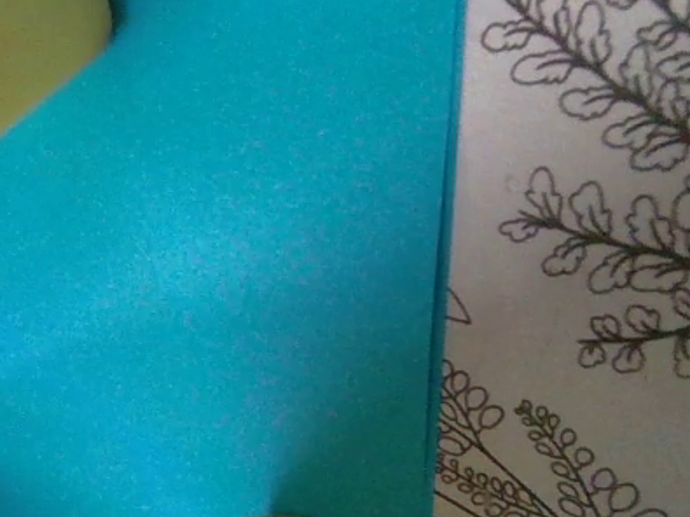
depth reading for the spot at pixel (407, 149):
6.7 cm
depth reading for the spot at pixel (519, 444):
6.9 cm
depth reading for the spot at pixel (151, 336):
9.2 cm
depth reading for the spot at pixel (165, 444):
9.6 cm
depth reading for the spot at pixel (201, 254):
8.3 cm
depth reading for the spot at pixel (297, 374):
8.0 cm
